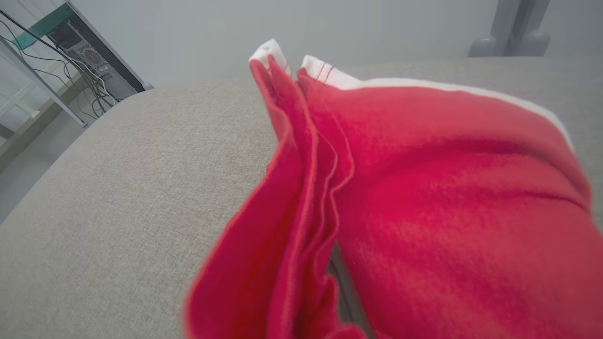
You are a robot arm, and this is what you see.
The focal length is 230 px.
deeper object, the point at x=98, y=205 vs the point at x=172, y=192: the point at x=98, y=205
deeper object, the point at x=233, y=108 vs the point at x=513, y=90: the point at x=233, y=108
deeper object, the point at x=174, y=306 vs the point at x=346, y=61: the point at x=346, y=61
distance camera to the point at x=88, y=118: 123 centimeters
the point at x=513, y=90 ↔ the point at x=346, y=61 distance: 42 centimeters
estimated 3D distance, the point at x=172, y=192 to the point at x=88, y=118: 152 centimeters
